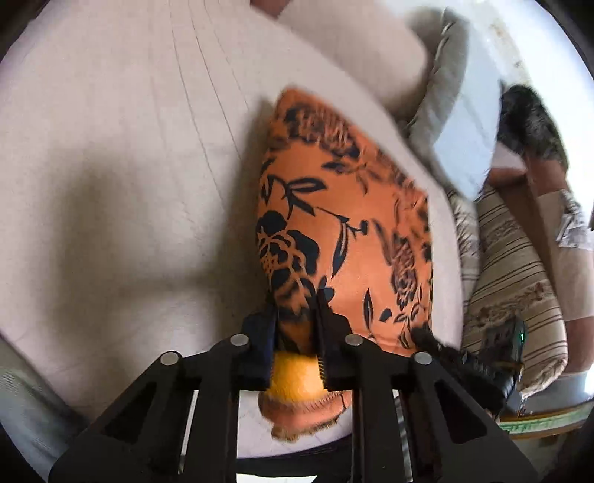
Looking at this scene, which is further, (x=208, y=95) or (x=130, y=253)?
(x=208, y=95)

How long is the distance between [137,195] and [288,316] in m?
0.138

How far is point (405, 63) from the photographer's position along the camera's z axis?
40.1 centimetres

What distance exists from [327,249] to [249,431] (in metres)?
0.174

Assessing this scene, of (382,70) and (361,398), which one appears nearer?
(361,398)

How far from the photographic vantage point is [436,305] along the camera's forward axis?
39.2 cm

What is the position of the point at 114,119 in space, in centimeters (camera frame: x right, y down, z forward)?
(-15.5, -10.7, 13.0)

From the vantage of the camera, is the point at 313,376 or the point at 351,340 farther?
the point at 313,376

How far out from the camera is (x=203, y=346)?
14.7 cm

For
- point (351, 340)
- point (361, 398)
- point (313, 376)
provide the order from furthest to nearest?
1. point (313, 376)
2. point (351, 340)
3. point (361, 398)

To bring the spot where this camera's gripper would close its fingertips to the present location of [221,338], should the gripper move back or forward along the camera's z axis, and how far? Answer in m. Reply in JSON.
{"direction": "forward", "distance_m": 0.026}

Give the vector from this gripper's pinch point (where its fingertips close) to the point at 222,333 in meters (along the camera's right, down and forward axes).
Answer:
(-0.053, 0.034, 0.027)

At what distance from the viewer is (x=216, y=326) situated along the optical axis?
156 millimetres

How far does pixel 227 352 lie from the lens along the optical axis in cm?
7.2

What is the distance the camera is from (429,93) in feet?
1.329

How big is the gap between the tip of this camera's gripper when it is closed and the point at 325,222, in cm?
5.4

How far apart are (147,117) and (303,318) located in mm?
204

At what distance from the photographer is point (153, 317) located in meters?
0.131

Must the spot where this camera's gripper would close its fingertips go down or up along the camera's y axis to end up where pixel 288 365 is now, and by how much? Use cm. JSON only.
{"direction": "down", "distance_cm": 2.5}

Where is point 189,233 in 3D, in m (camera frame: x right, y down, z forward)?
(-0.078, -0.007, 0.159)

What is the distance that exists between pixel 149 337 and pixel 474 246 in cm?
78.0

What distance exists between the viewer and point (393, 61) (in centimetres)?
40.1

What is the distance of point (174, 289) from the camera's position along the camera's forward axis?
0.473 ft

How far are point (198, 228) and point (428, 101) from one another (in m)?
0.576

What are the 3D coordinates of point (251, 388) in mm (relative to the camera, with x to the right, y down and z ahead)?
(-15, 51, 68)

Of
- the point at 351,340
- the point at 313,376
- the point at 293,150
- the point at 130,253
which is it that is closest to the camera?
the point at 351,340

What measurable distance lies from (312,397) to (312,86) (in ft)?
1.285
